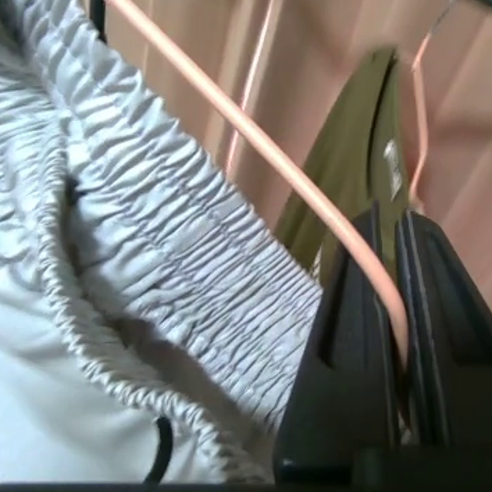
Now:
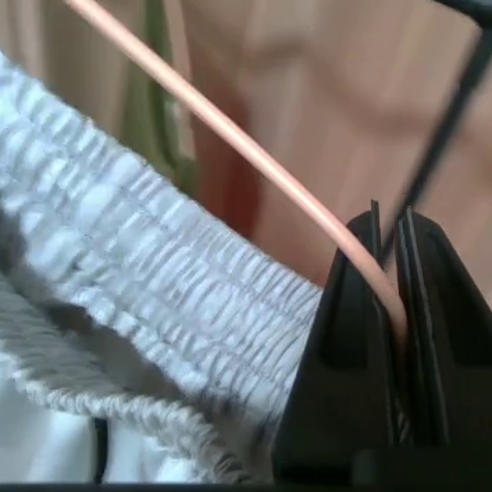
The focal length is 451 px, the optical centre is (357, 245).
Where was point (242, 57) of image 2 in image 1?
[433, 129]
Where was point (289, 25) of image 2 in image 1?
[488, 109]
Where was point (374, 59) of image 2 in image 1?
out of view
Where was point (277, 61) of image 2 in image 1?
[465, 139]
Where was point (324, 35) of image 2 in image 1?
out of view
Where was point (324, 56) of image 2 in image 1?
out of view
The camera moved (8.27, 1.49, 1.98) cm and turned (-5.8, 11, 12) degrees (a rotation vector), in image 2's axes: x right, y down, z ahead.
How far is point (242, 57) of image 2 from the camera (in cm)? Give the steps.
In image 1: (433, 129)
Lens distortion: small
With the camera's turn undone = (433, 129) rotated by (5.8, -11, -12) degrees = (316, 76)
Disparity in x = 316 - 242 = 74 px
Pixels from centre = 316 - 357 = -41 px
Depth = (focal length · move right - pixels from centre · move ahead) / disparity = (451 · 8.27 - (-41) · 1.98) / 74 = (3729.77 - (-81.18)) / 74 = 3810.95 / 74 = 51.5 cm
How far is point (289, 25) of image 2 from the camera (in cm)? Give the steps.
In image 1: (488, 109)
Lens distortion: small
With the camera's turn undone = (488, 109) rotated by (5.8, -11, -12) degrees = (366, 47)
Disparity in x = 366 - 289 = 77 px
Pixels from centre = 366 - 357 = 9 px
Depth = (focal length · move right - pixels from centre · move ahead) / disparity = (451 · 8.27 - 9 · 1.98) / 77 = (3729.77 - 17.82) / 77 = 3711.95 / 77 = 48.2 cm
